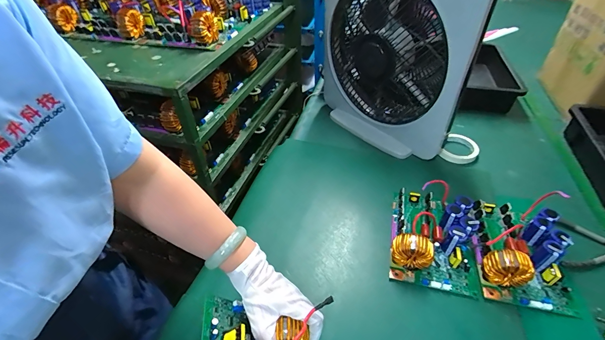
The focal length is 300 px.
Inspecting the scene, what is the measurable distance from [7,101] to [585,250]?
79.0 cm

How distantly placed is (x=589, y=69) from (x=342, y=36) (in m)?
0.691

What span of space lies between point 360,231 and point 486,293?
22.1cm

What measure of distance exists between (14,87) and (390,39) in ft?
1.950

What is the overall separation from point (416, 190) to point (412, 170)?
3.01 inches

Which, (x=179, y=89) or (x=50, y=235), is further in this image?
(x=179, y=89)

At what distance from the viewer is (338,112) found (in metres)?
0.834

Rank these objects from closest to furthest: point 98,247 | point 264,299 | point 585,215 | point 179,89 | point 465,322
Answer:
1. point 98,247
2. point 264,299
3. point 465,322
4. point 179,89
5. point 585,215

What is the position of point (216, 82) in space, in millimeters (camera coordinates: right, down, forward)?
(-199, -203, 690)

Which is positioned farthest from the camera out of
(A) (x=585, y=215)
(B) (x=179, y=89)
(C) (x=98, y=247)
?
(A) (x=585, y=215)

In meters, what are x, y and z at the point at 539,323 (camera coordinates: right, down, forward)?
(0.357, 0.231, 0.449)

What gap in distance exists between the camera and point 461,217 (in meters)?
0.518

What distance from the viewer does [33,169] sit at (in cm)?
22.3

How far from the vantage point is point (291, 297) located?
399mm

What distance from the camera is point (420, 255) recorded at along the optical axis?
0.472m

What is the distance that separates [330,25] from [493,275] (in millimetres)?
603

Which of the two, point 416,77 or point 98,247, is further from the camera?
point 416,77

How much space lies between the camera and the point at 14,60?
0.201 m

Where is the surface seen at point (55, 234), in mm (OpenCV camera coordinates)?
(-200, 52, 242)

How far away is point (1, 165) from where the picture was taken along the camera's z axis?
20.3 centimetres

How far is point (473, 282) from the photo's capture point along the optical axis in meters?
0.489

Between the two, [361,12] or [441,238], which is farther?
[361,12]

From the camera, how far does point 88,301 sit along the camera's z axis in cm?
36.6
